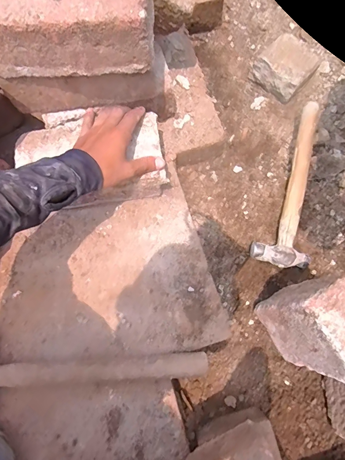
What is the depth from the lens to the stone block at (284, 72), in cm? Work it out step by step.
Edge pixels: (304, 44), (265, 90)
True size across the view ≈ 12.5 cm
Apparent size = √((304 − 265)² + (90 − 44)²) = 60 px
Focal length ≈ 320 px
Distance from the camera = focal length × true size / apparent size = 320 × 12.5 / 60 = 66.7 cm
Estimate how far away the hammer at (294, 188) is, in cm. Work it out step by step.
Edge pixels: (309, 101), (298, 267)
True size across the view ≈ 30.5 cm
Apparent size = √((309 − 298)² + (267 − 101)²) = 166 px
Distance from the camera = focal length × true size / apparent size = 320 × 30.5 / 166 = 58.8 cm
